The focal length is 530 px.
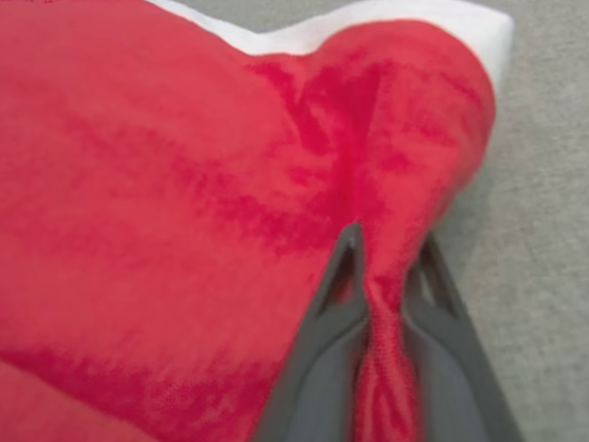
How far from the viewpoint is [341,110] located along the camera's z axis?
5.00 inches

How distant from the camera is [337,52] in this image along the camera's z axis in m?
0.128

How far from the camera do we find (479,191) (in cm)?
12.6

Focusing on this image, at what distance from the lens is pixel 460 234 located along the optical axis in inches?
4.74

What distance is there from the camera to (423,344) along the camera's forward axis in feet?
0.241

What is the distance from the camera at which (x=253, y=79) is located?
15.9 centimetres

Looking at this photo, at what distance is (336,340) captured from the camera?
7.7 cm

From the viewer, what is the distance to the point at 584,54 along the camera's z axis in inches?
5.79

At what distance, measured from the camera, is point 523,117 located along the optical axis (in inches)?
5.42
